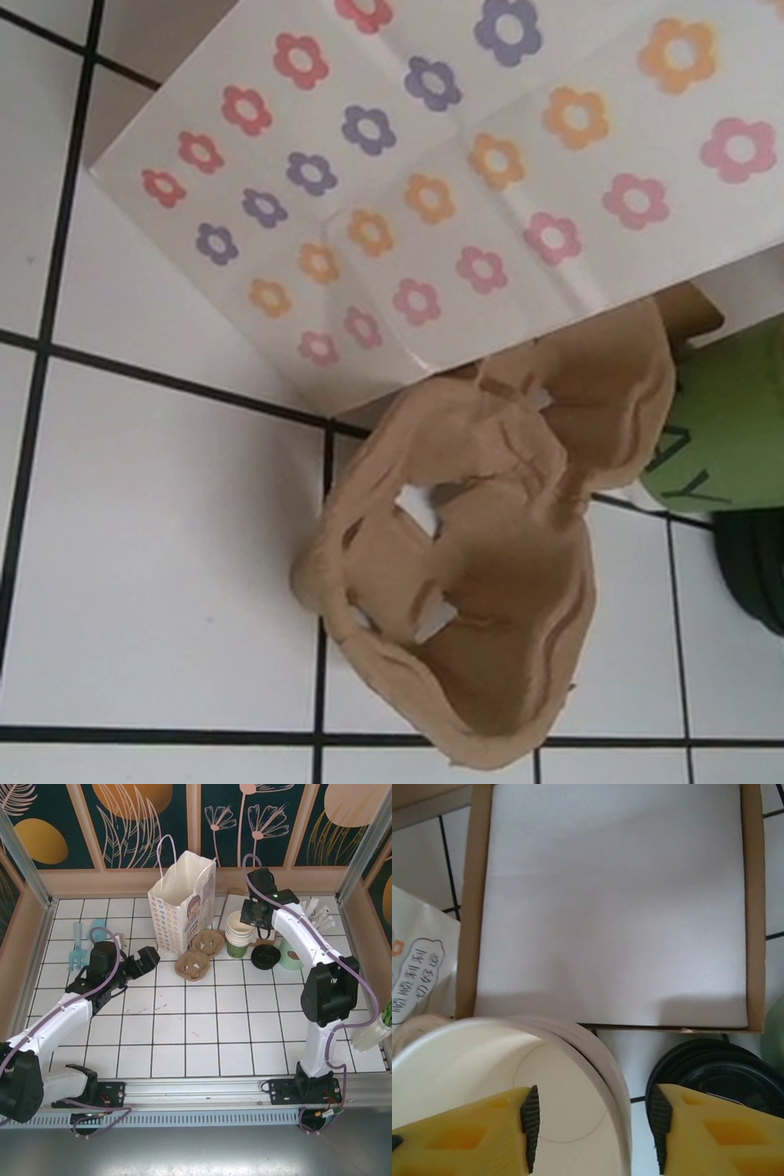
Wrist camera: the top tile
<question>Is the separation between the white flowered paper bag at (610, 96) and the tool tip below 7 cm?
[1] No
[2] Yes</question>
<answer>1</answer>
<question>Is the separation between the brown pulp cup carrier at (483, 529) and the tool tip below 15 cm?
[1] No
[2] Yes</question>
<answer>1</answer>
